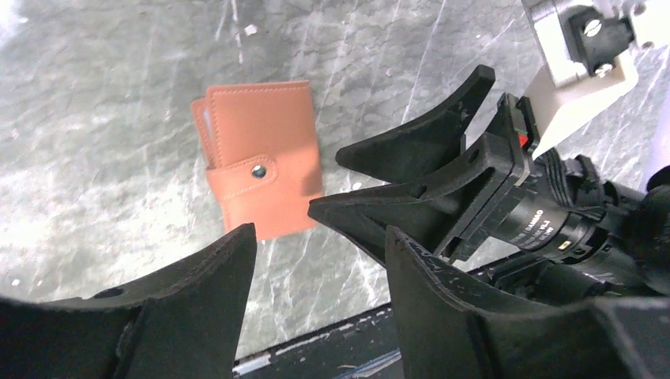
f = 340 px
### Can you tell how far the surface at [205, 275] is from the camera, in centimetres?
9.1

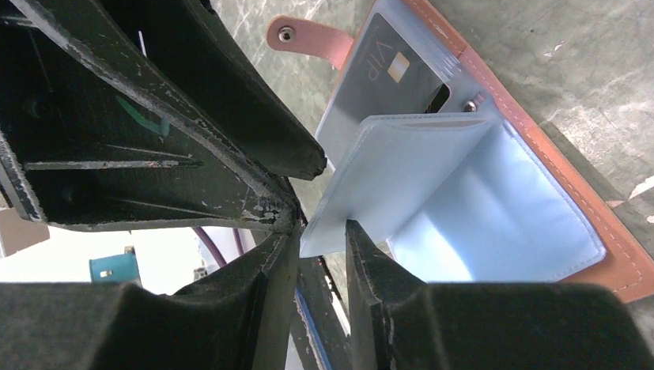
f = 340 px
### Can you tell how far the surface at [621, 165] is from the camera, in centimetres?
9.9

